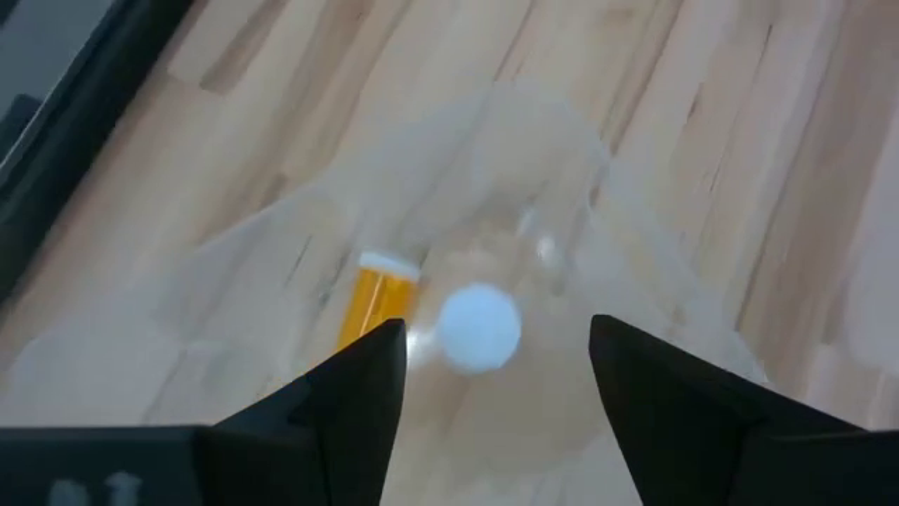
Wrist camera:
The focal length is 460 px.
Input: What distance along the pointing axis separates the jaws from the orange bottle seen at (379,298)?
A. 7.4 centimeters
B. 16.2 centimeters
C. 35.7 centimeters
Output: A. 7.4 centimeters
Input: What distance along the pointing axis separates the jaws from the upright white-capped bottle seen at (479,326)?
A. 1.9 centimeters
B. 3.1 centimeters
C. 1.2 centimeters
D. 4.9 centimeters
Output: B. 3.1 centimeters
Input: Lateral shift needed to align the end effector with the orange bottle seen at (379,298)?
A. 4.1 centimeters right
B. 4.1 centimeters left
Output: B. 4.1 centimeters left
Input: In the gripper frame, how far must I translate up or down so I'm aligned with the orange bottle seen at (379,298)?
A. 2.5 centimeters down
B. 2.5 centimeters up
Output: A. 2.5 centimeters down
